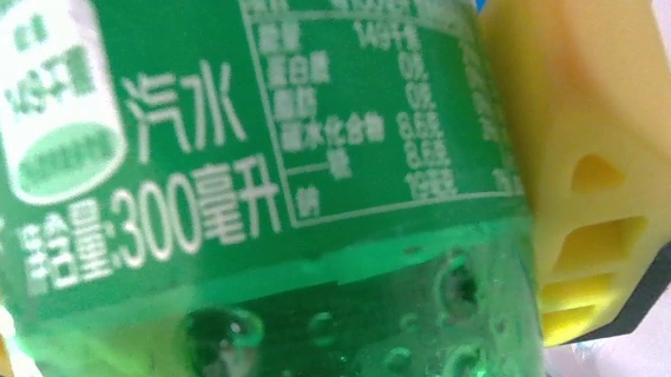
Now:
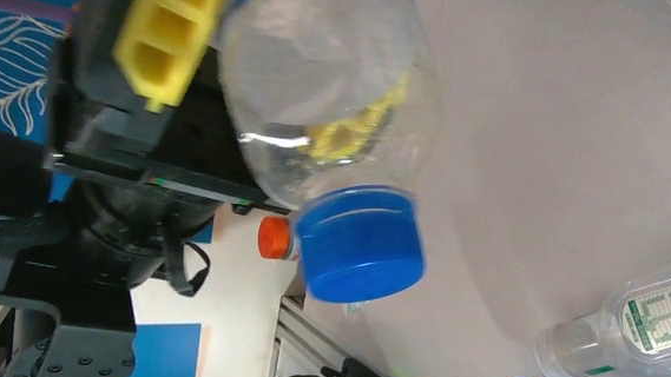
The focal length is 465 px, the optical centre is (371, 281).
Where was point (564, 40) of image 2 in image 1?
out of view
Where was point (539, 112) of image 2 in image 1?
out of view
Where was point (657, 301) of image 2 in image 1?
out of view
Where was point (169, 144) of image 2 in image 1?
moved
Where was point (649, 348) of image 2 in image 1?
out of view
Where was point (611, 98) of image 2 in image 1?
out of view
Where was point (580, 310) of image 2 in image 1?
out of view
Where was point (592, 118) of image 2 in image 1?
out of view
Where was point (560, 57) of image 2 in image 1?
out of view
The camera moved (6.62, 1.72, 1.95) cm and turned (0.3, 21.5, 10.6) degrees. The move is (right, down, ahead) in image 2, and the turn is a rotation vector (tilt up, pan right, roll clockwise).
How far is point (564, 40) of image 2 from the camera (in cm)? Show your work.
In image 1: out of view, so can't triangulate
Depth ≈ 36.3 cm
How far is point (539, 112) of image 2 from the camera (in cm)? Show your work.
In image 1: out of view, so can't triangulate
Depth ≈ 37.9 cm
